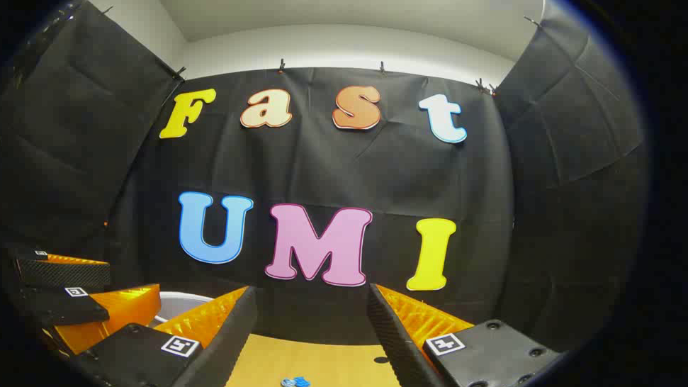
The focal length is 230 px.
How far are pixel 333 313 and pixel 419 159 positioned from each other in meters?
0.736

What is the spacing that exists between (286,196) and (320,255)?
26.6 cm

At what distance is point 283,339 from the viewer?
2.210 ft

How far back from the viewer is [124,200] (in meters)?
0.693

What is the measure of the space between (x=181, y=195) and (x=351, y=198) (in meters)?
0.701

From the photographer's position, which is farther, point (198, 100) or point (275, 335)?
point (198, 100)

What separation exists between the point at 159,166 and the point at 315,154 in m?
0.770

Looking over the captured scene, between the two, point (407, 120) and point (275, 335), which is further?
point (407, 120)

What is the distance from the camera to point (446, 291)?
0.741 meters

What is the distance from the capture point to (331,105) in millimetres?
942

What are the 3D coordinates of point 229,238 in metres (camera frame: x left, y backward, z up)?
(0.415, -0.739, -0.191)

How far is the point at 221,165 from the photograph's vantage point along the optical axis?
827mm

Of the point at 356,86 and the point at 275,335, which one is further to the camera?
the point at 356,86

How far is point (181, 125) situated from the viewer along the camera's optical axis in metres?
0.894

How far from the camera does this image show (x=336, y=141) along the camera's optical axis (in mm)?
880

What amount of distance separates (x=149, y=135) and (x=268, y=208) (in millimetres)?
905

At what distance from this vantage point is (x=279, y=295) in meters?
0.699

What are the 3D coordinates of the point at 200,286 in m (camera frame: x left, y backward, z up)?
(0.537, -0.680, -0.419)

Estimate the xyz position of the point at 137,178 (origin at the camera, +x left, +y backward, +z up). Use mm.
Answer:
(1031, -787, 82)

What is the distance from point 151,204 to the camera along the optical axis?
2.479 feet

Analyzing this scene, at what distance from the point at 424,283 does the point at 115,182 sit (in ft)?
4.733
